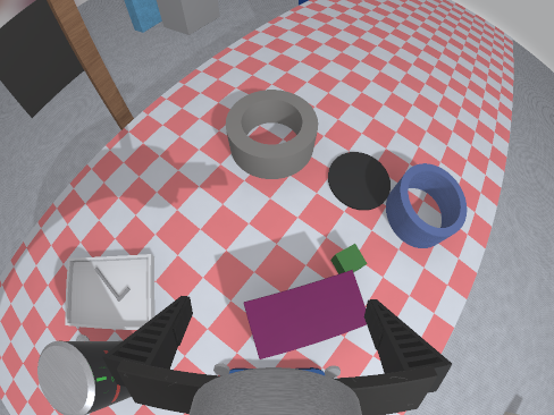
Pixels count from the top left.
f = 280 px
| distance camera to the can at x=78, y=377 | 14.9 cm |
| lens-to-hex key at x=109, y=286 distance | 28.9 cm |
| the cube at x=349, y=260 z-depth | 29.0 cm |
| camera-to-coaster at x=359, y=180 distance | 35.5 cm |
